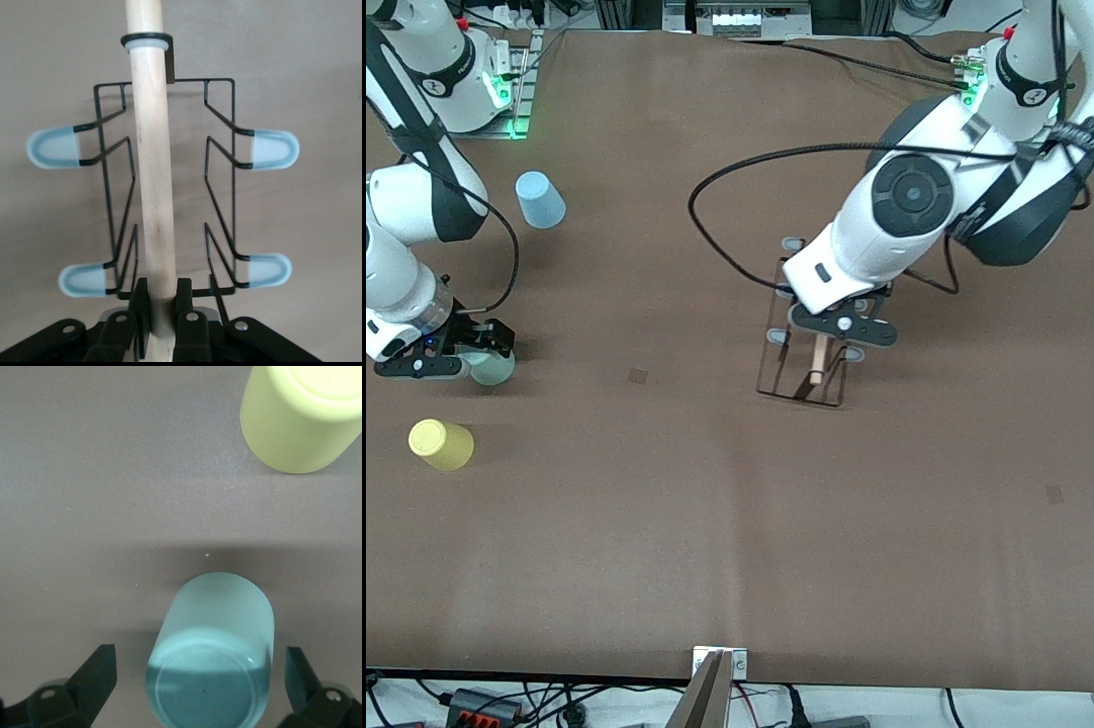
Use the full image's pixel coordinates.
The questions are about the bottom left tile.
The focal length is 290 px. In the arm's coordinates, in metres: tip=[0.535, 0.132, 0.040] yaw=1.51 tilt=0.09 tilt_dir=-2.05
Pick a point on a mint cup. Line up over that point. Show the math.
Mint cup: at (210, 660)
Going straight down, the gripper lands at: (203, 654)
Gap right in the image: about 0.008 m
Gap up in the image: about 0.016 m, after correcting for the viewing angle (in raw pixels, the point is below the landing spot)
Image right, in the arm's axes = (cos(yaw), sin(yaw)) = (cos(1.51), sin(1.51)) = (0.061, 0.998)
Image up, in the arm's axes = (-sin(yaw), cos(yaw)) = (-0.998, 0.061)
Move = gap right * image right + gap up * image up = 0.008 * (0.061, 0.998) + 0.016 * (-0.998, 0.061) = (-0.015, 0.009) m
Target = tip + move = (0.535, 0.132) + (-0.015, 0.009) = (0.520, 0.141) m
Distance to move = sqrt((-0.015)^2 + 0.009^2) = 0.017 m
Lined up to begin with (within 0.02 m)? 0.017 < 0.02, so yes
